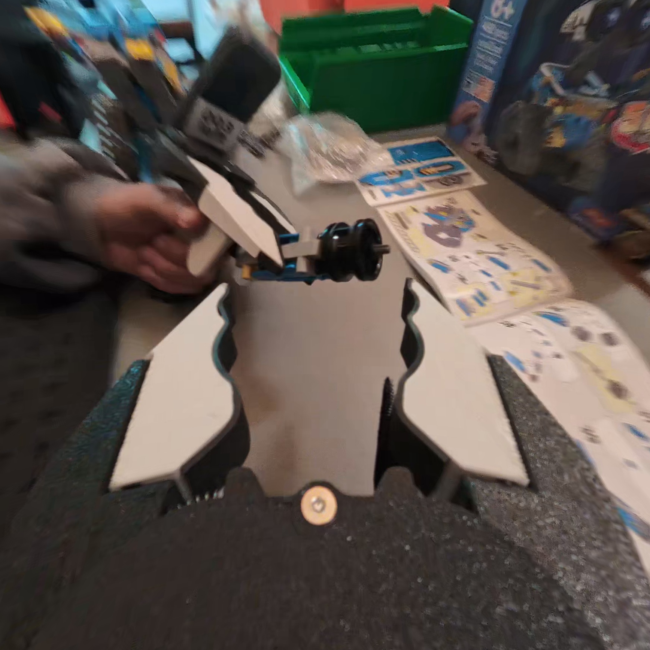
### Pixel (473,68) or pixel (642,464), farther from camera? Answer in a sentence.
Of pixel (473,68) and pixel (642,464), the more distant from the viewpoint is pixel (473,68).

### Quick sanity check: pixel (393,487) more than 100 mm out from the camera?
no

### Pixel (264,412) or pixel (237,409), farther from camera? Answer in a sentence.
For pixel (264,412) versus pixel (237,409), the deeper object is pixel (264,412).

